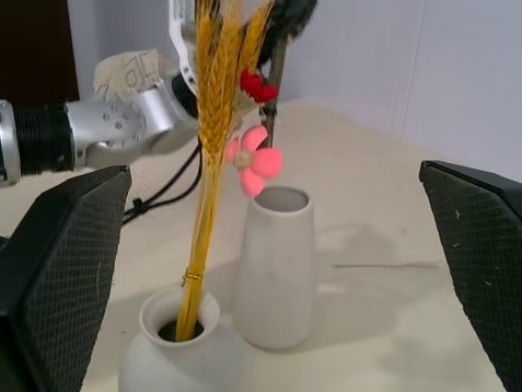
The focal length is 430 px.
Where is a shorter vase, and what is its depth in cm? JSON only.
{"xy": [196, 375], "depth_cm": 23.4}
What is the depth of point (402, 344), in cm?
38.4
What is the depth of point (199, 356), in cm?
23.5
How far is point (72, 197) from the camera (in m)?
0.075
